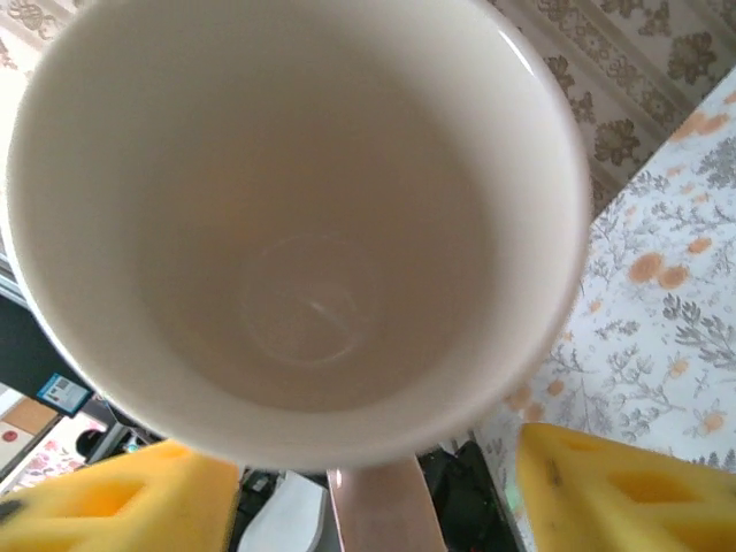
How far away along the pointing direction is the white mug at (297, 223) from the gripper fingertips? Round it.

0.04m from the fingertips.

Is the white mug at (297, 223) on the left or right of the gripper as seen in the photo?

The white mug at (297, 223)? left.

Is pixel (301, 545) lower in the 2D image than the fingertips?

Yes.

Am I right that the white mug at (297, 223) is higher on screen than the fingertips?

Yes.

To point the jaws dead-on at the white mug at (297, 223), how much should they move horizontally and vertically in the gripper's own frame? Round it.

Shift 0.02m to the left and 0.03m up.

